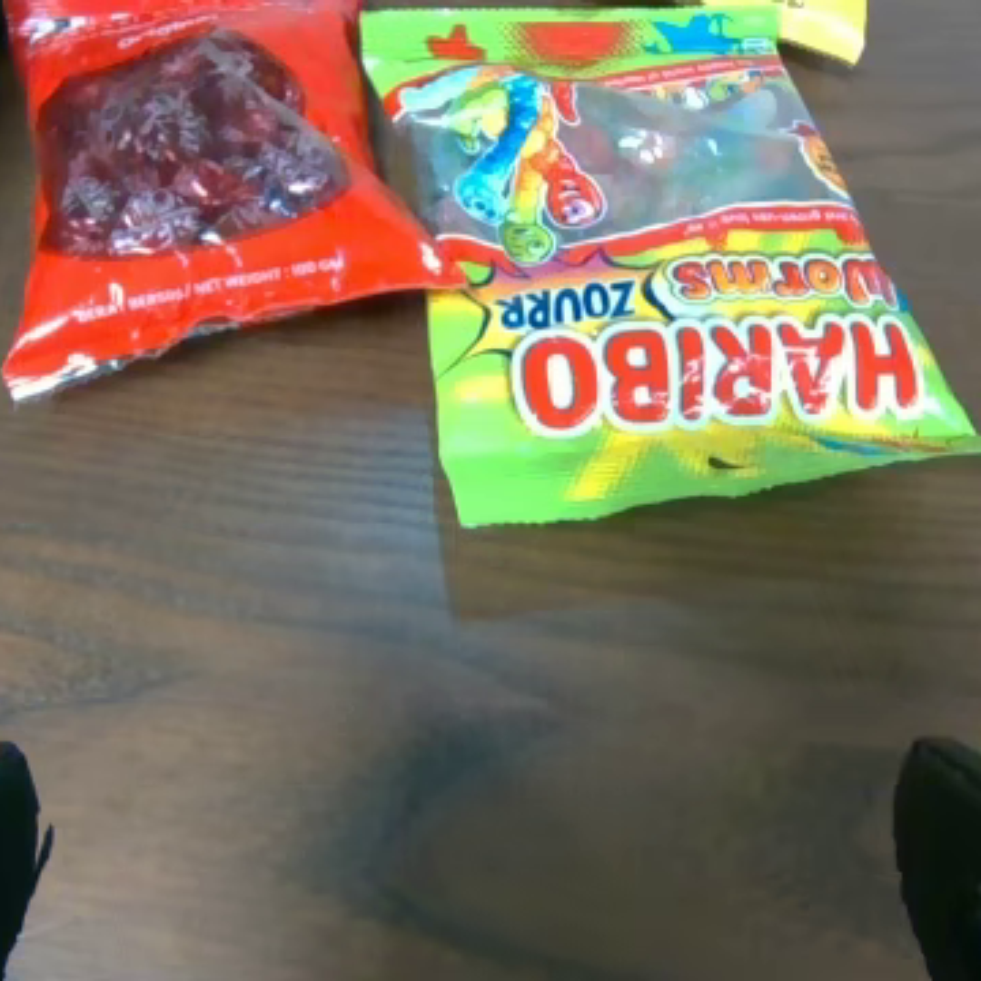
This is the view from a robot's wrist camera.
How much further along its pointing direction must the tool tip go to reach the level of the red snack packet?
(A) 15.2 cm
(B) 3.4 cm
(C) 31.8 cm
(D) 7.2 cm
(A) 15.2 cm
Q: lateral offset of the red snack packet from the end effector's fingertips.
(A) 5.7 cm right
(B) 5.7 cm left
(B) 5.7 cm left
